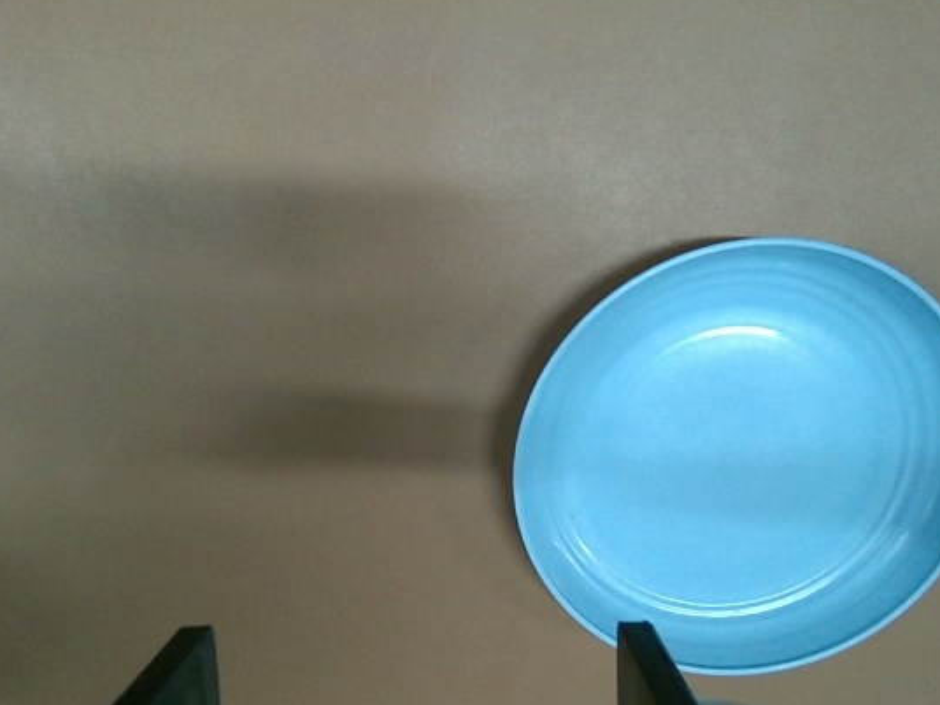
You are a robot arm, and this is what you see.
Q1. The blue plate at <749, 451>: how far in front of the fingers, along the direction the hand points? Round it.
A1. 14 centimetres

Q2. Measure the sideways offset of the blue plate at <749, 451> from the jaws. Round it.
A2. 14 centimetres right

